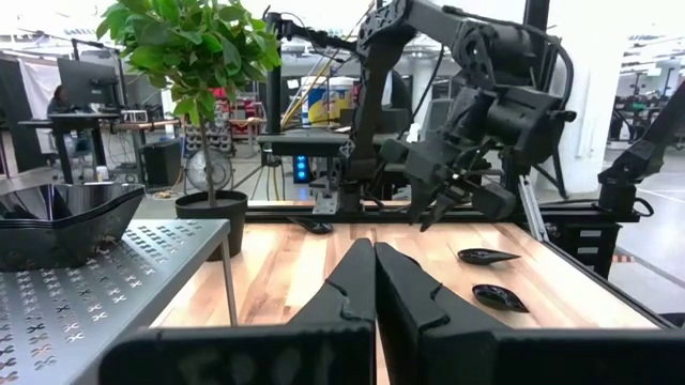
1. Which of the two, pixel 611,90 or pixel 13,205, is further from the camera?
Pixel 611,90
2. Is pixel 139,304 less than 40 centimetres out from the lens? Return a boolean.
True
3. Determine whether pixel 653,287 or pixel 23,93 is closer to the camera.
Pixel 653,287
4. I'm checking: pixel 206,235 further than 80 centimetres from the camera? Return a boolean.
False
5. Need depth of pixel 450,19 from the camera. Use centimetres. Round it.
45 centimetres
